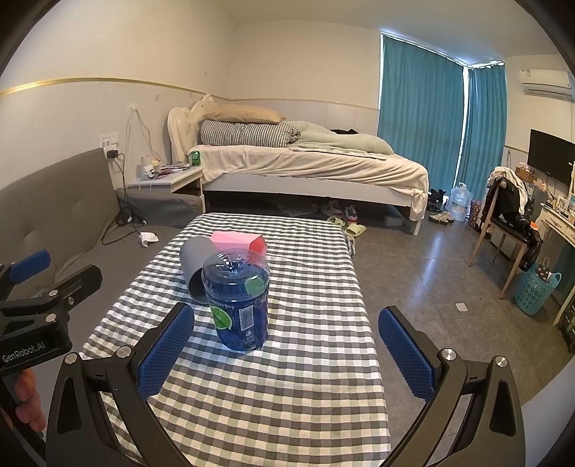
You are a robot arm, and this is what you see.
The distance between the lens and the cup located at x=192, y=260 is 0.29 metres.
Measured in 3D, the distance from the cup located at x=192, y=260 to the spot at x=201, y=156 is 1.57 metres.
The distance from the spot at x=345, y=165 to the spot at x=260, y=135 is 0.73 metres.
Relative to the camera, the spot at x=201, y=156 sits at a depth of 1.58 metres.
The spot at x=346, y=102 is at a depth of 2.55 metres.
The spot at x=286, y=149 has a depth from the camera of 1.60 metres.
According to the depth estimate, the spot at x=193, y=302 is 0.31 metres from the camera.
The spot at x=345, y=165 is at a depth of 1.54 metres.
